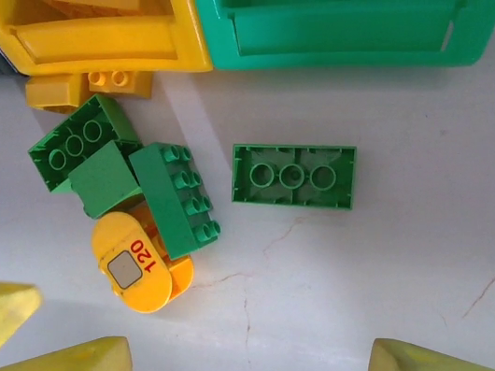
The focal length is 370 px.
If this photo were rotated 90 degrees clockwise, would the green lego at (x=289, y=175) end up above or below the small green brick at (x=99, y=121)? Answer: below
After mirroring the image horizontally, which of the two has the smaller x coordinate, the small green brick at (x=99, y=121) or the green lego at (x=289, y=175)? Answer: the green lego
